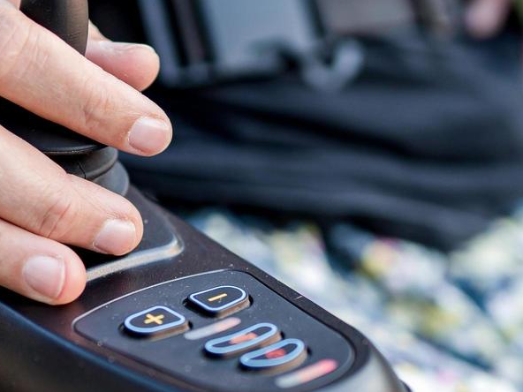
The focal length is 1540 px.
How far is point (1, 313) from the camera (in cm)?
44.8
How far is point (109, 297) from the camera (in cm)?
45.3
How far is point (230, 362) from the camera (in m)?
0.425
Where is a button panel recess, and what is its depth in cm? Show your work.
Position in the image: (220, 335)
Edge pixels: (83, 314), (352, 356)
Size in the image = √((352 - 83)² + (356 - 314)²) = 272 px
Real size ≈ 7.7 cm
Distance from the camera = focal length · real size / size in the image = 1540 · 7.7 / 272 = 43.6 cm
